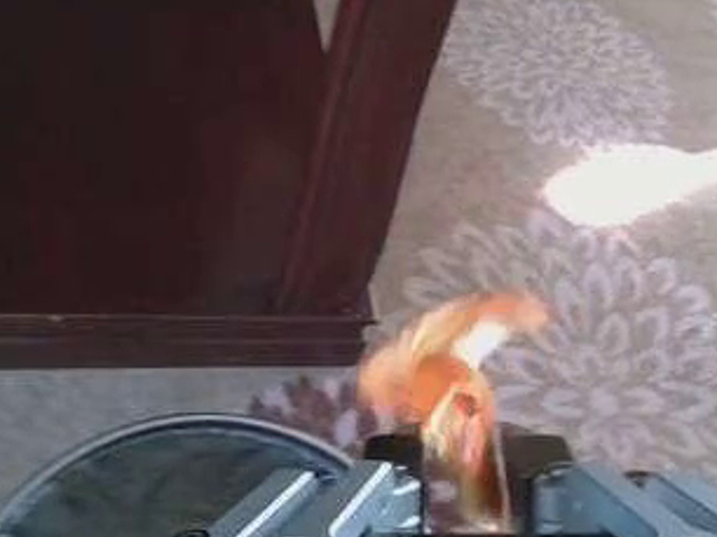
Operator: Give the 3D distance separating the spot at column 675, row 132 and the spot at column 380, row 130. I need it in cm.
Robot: 62.9 cm
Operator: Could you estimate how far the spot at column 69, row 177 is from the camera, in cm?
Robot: 75.8 cm
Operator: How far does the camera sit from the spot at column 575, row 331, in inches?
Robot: 35.0 in
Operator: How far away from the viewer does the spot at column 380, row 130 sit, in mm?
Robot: 623 mm
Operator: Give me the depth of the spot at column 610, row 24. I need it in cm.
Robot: 122.3 cm
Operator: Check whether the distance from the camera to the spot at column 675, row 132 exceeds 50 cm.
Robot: Yes
